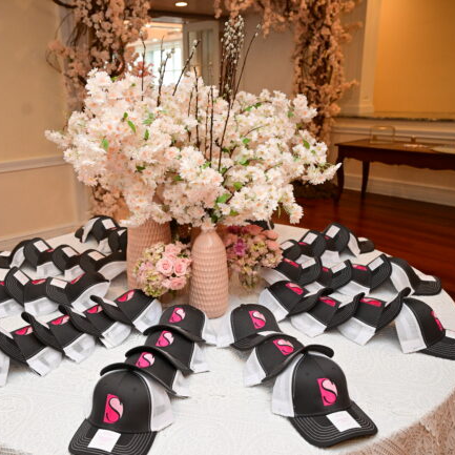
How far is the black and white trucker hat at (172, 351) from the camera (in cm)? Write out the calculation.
Edges: (129, 349), (206, 370)
Real span ≈ 19.2 cm
Span in pixels = √((206 − 129)² + (370 − 349)²) = 80 px
Focal length ≈ 450 px
Depth = focal length × real span ÷ span in pixels = 450 × 19.2 ÷ 80 = 108.0 cm
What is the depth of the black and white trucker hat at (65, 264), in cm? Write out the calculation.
Edges: (66, 244), (66, 280)
Real span ≈ 13.1 cm
Span in pixels = 280 − 244 = 36 px
Depth = focal length × real span ÷ span in pixels = 450 × 13.1 ÷ 36 = 163.8 cm
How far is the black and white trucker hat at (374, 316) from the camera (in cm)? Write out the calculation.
Edges: (406, 287), (360, 344)
Real span ≈ 19.1 cm
Span in pixels = √((406 − 360)² + (344 − 287)²) = 73 px
Depth = focal length × real span ÷ span in pixels = 450 × 19.1 ÷ 73 = 117.7 cm
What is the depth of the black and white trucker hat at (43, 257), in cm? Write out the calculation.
Edges: (42, 238), (42, 276)
Real span ≈ 14.0 cm
Span in pixels = 276 − 238 = 38 px
Depth = focal length × real span ÷ span in pixels = 450 × 14.0 ÷ 38 = 165.8 cm
